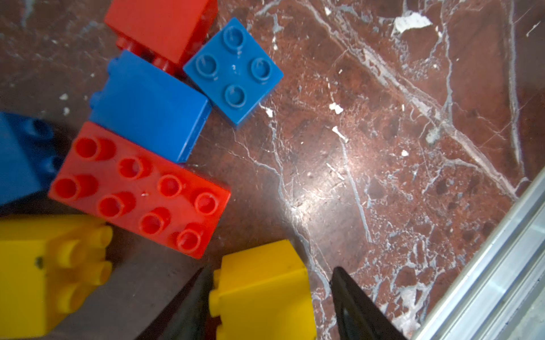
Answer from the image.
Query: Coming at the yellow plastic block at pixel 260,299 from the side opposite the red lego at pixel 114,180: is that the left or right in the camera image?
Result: Right.
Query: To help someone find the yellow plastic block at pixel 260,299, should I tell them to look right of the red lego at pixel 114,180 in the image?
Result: Yes.
